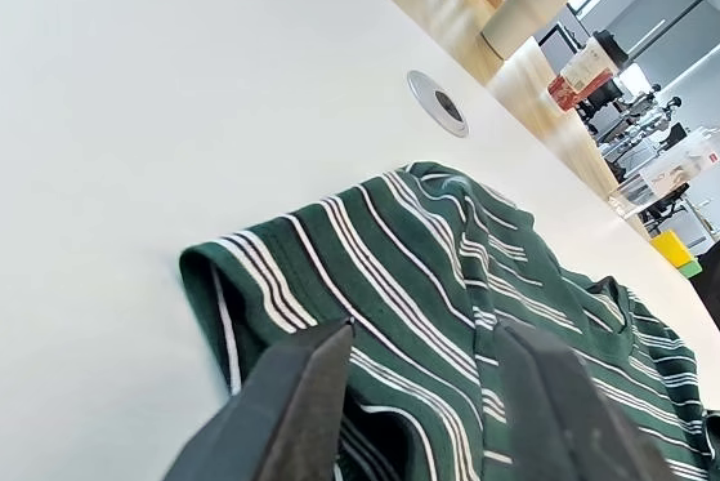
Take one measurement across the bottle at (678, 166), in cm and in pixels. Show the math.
Real size ≈ 5.6 cm
Endpoints: (668, 150), (688, 180)
Apparent size = √((688 − 668)² + (180 − 150)²) = 36 px
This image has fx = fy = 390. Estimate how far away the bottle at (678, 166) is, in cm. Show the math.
Distance = focal length × real size ÷ apparent size = 390 × 5.6 ÷ 36 = 60.7 cm
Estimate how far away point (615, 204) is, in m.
0.64
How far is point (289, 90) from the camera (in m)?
0.18
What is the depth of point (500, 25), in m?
0.59
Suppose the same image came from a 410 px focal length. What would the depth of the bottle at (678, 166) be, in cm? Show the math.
Distance = focal length × real size ÷ apparent size = 410 × 5.6 ÷ 36 = 63.8 cm
